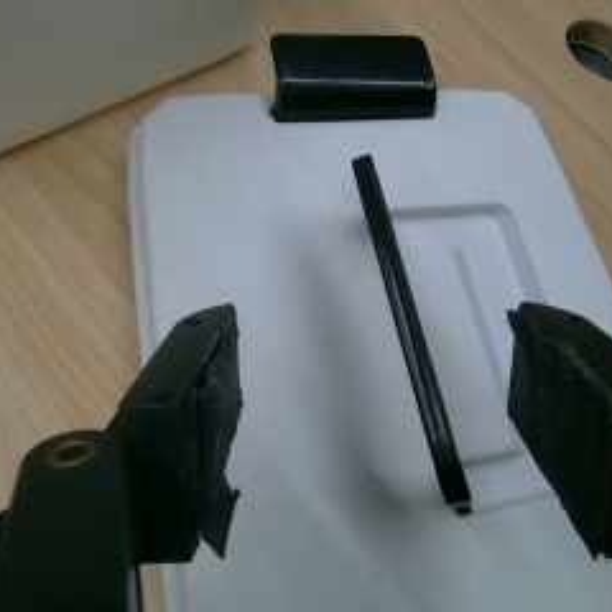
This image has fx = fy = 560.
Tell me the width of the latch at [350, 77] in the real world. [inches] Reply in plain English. The physical width of the latch at [350, 77] comes out to 1.4 in.
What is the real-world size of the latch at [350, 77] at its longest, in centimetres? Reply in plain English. Judging from the image, the latch at [350, 77] is about 6.6 cm long.
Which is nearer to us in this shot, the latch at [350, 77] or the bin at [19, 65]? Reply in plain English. Comparing how far the latch at [350, 77] and the bin at [19, 65] are from the camera, the nearer is the bin.
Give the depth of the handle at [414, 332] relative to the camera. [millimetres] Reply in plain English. Seen from the camera, the handle at [414, 332] lies at a depth of 181 mm.
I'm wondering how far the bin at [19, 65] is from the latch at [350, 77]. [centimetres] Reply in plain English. Measured point to point, the latch at [350, 77] and the bin at [19, 65] are 12.0 cm apart.
